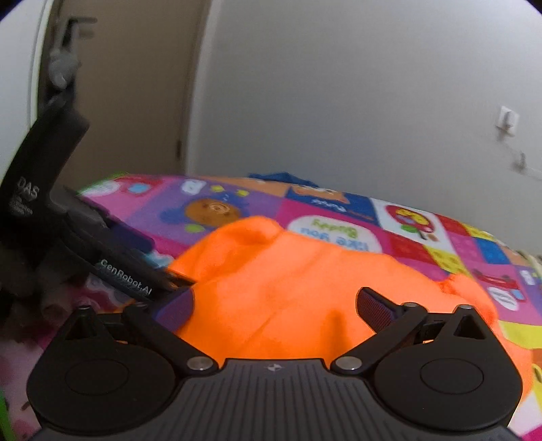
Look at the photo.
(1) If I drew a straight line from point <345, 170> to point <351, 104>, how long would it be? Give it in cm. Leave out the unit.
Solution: 26.2
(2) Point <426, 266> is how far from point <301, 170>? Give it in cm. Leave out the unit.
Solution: 78.8
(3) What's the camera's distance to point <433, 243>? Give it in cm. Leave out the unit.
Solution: 41.7
